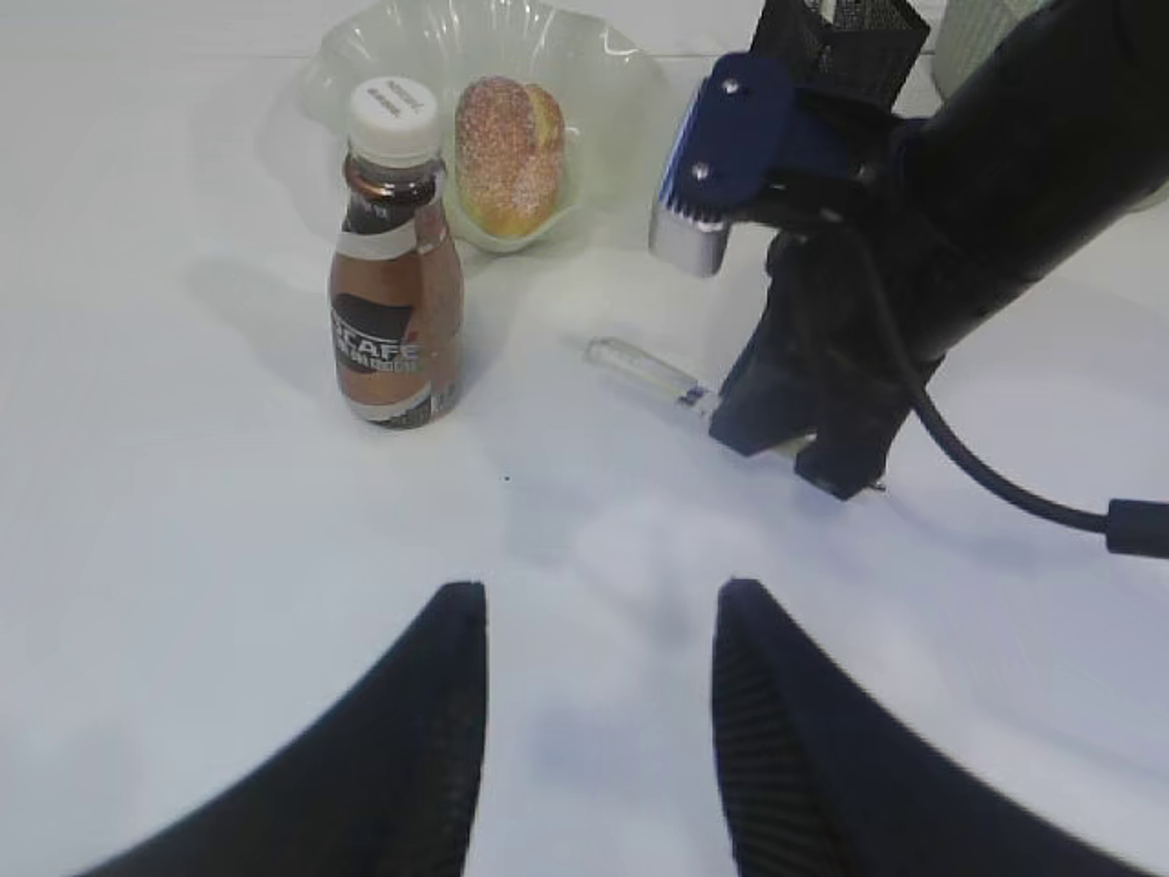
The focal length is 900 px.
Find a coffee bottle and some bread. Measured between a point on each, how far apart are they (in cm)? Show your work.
Coffee bottle: at (395, 282), depth: about 35.8 cm
Bread: at (508, 123), depth: about 48.6 cm
Gap in the image plane: about 10.9 cm
Depth gap = 48.6 - 35.8 = 12.8 cm
Distance = sqrt(gap in the image plane^2 + depth gap^2) = sqrt(10.9^2 + 12.8^2) = 16.8 cm
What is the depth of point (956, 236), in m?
0.269
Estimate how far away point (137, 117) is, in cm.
53.7
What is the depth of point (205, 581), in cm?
37.5
